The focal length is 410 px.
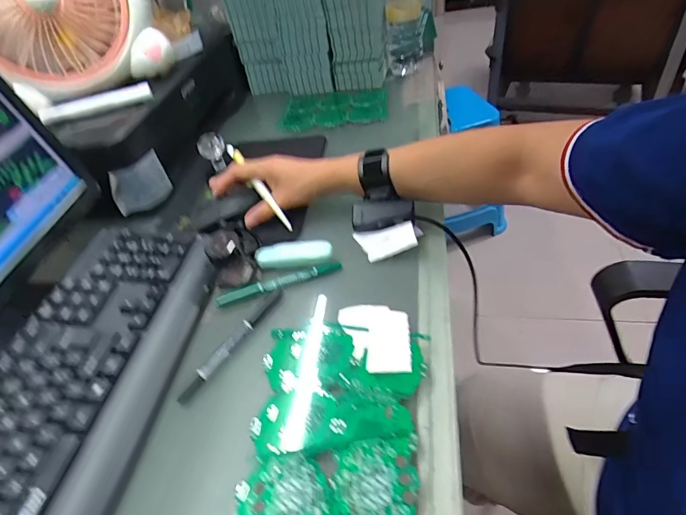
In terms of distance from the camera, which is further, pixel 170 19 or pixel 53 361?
pixel 170 19

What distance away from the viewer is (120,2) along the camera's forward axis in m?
0.55

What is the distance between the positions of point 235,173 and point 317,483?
358 millimetres

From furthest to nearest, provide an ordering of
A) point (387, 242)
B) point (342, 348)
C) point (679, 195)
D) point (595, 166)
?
1. point (387, 242)
2. point (342, 348)
3. point (595, 166)
4. point (679, 195)

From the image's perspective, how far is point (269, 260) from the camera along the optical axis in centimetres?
45.9

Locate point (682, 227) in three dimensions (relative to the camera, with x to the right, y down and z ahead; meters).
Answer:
(0.238, -0.021, 0.286)

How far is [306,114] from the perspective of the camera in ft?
2.39

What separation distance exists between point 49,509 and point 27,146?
0.36 m

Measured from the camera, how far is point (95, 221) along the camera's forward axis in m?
0.58

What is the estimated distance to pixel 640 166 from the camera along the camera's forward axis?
0.944 feet

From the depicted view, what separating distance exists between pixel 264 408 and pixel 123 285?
21.8 cm

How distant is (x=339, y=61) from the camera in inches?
28.98

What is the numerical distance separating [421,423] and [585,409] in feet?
1.07

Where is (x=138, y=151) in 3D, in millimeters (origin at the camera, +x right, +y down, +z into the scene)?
(-278, -143, 553)

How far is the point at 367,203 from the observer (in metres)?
0.47

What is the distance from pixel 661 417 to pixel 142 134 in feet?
2.09

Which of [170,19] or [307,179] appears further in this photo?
[170,19]

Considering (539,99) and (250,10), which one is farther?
(539,99)

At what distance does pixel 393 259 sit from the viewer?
45.2cm

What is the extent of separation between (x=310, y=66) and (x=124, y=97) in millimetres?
344

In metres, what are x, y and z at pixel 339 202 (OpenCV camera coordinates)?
(-0.004, -0.068, 0.500)

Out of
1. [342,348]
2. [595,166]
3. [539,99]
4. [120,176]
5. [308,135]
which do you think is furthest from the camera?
[539,99]

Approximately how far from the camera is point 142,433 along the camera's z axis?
34.1 centimetres
